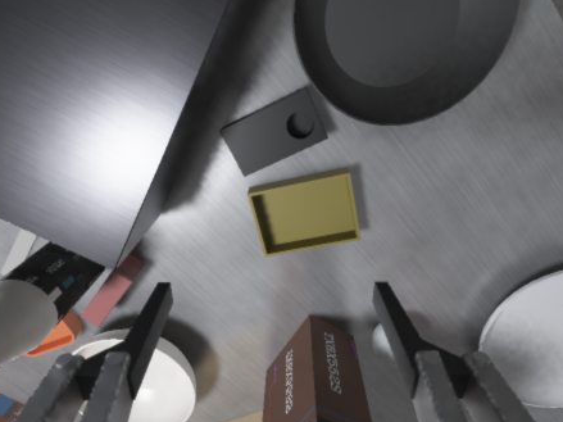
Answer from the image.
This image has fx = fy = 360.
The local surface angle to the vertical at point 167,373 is 90 deg.
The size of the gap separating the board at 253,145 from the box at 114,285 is 13.6 centimetres.
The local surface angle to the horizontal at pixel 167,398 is 38 deg.
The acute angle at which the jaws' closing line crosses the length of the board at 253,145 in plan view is 26 deg.
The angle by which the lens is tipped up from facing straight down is 24 deg.
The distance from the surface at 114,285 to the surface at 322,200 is 19.7 centimetres.
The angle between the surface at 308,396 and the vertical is 0 deg.
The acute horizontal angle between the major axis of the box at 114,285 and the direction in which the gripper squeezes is 52 deg.
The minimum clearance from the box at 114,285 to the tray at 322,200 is 11.7 centimetres.
